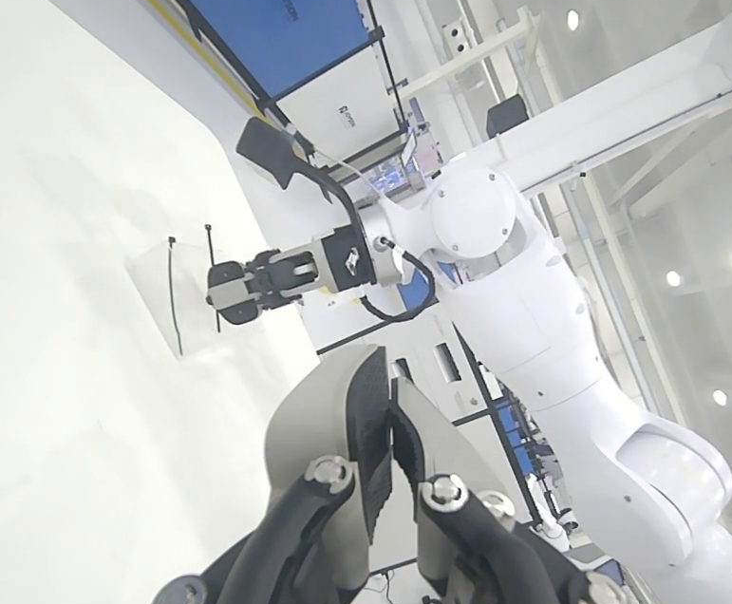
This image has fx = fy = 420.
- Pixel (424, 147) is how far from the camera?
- 334.9 centimetres.
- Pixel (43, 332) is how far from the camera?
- 27.0 centimetres.
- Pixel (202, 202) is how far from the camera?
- 54.0 centimetres.
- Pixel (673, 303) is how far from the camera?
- 373.4 centimetres.
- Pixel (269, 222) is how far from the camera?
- 199.6 centimetres.
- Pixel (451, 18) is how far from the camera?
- 426.4 centimetres.
